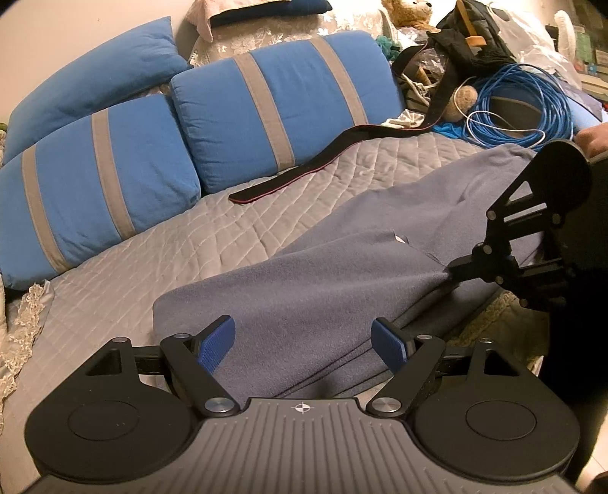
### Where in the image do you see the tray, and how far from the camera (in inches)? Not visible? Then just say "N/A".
N/A

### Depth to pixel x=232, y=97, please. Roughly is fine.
22 inches

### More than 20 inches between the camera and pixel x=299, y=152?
yes

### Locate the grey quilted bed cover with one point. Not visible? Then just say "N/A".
x=159, y=258

